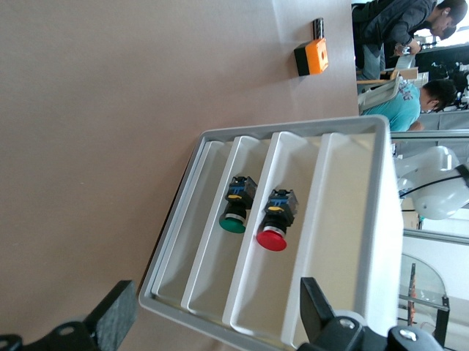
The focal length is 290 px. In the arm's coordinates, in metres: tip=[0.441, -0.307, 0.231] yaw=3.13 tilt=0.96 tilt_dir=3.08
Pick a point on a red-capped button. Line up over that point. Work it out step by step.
Red-capped button: pixel (269, 239)
Spot straight below the gripper: (45, 224)
Gap right in the image ≈ 0.175 m
Gap up in the image ≈ -0.036 m
Image right, in the arm's axes = (cos(yaw), sin(yaw)) = (cos(3.13), sin(3.13)) = (-1.000, 0.012)
Image up, in the arm's axes = (-sin(yaw), cos(yaw)) = (-0.012, -1.000)
Move = gap right × image right + gap up × image up = 0.175 × (-1.000, 0.012) + (-0.036) × (-0.012, -1.000) = (-0.175, 0.038) m
New position = tip + move = (0.441, -0.307) + (-0.175, 0.038) = (0.266, -0.269) m
Length of the move = √((-0.175)² + 0.038²) = 0.179 m
Already lined up (within 0.02 m)? 0.179 ≥ 0.02, so no
